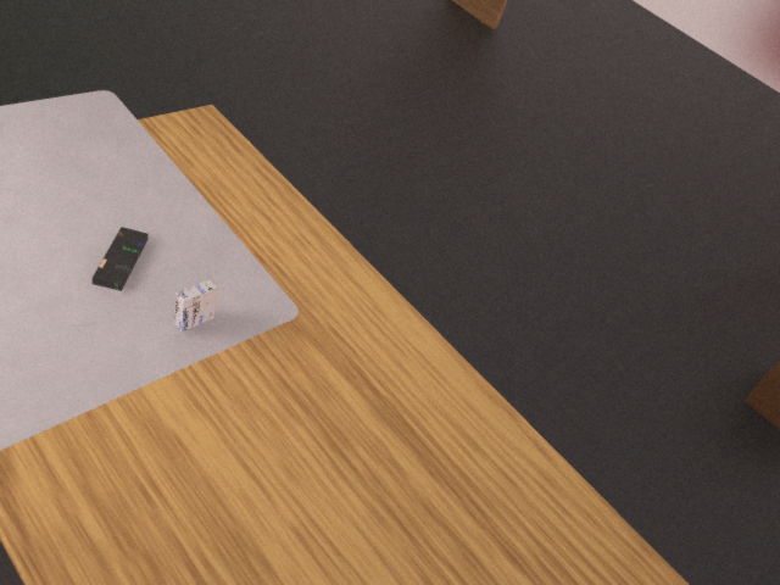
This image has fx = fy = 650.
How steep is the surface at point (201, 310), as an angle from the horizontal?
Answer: 90°
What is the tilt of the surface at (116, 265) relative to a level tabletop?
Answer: 0°
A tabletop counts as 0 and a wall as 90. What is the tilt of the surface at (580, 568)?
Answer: 0°
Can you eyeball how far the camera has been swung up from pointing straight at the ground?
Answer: 46°
